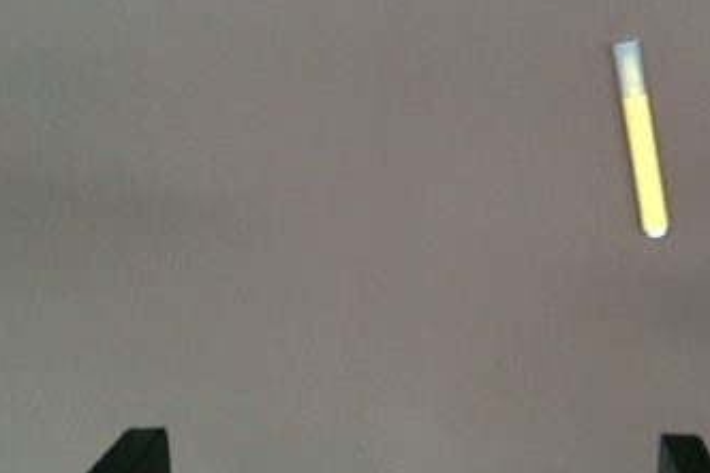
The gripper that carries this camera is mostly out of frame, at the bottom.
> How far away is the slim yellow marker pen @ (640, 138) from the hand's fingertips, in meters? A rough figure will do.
I'd put it at 0.40 meters.
